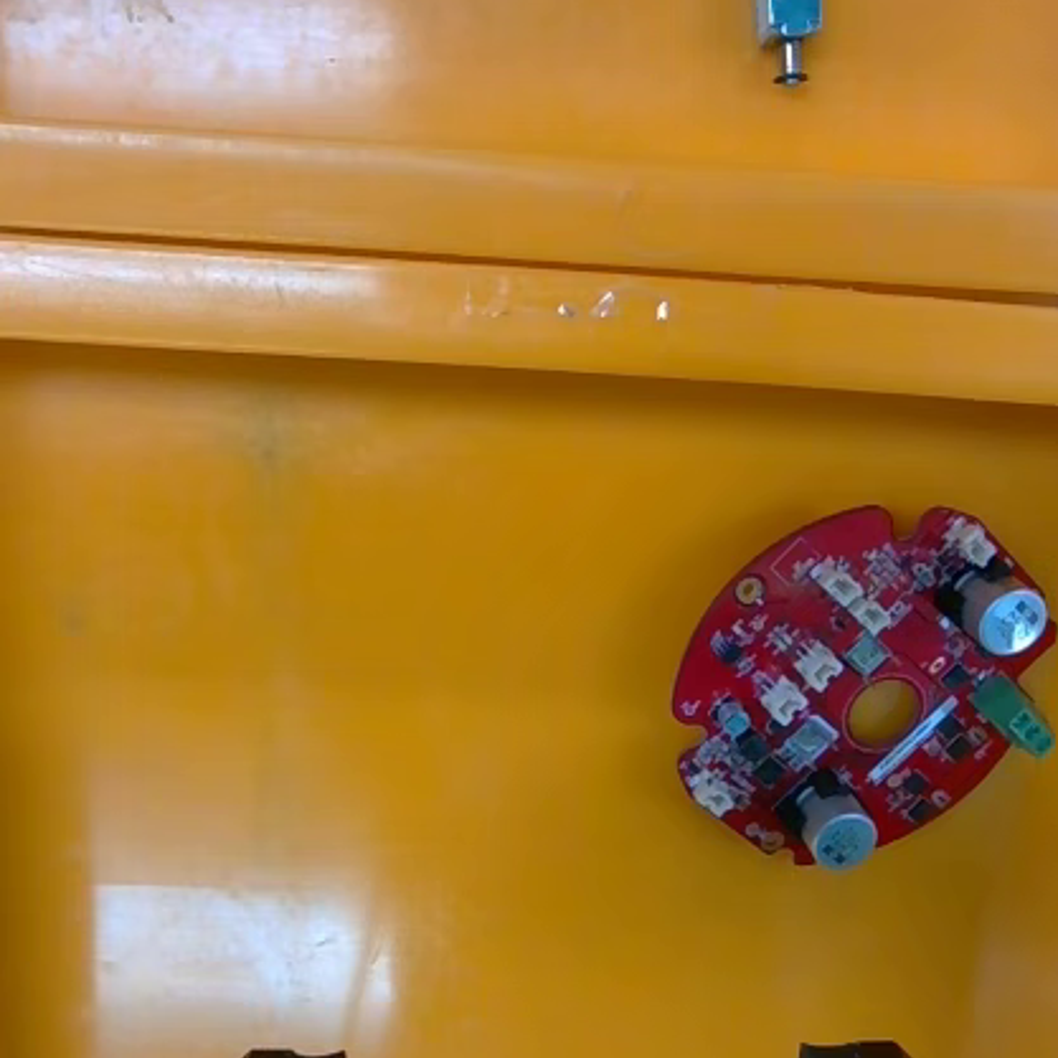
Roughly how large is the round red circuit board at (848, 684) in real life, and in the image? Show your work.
True size ≈ 9.1 cm
Edges: (685, 786), (1028, 574)
Size in the image = √((1028 - 685)² + (786 - 574)²) = 403 px
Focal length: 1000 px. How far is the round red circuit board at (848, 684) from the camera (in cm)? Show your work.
Depth = focal length × true size / size in the image = 1000 × 9.1 / 403 = 22.6 cm
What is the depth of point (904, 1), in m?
0.197
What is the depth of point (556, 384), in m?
0.218
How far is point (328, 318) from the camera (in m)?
0.151
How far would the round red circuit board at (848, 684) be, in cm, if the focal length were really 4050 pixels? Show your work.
Depth = focal length × true size / size in the image = 4050 × 9.1 / 403 = 91.5 cm
